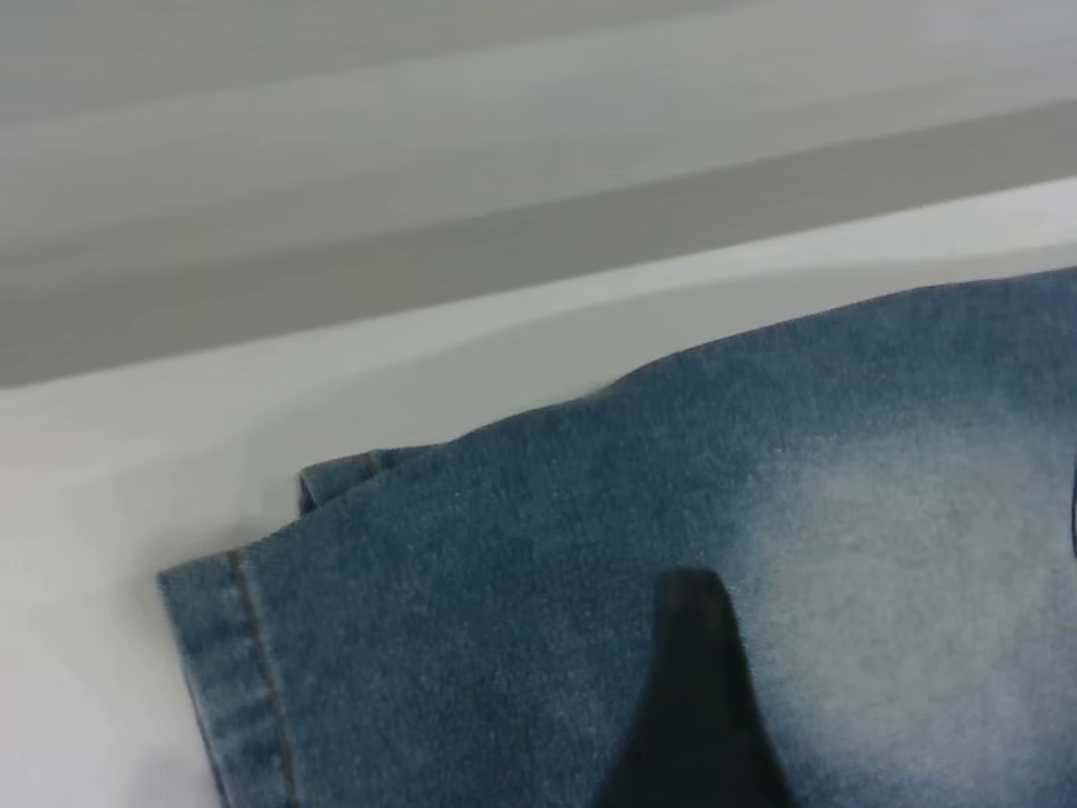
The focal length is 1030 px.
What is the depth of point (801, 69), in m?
0.341
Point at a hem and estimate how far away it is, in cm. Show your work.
Location: (238, 674)
Edges: (191, 694), (270, 676)
Span in the image = sqrt((270 - 191)**2 + (694 - 676)**2) = 81 px
Physical span ~ 2.0 cm
Depth = focal length * physical span / span in the image = 1030 * 2.0 / 81 = 25.4 cm
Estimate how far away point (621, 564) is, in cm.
26.1
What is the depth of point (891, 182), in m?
0.348
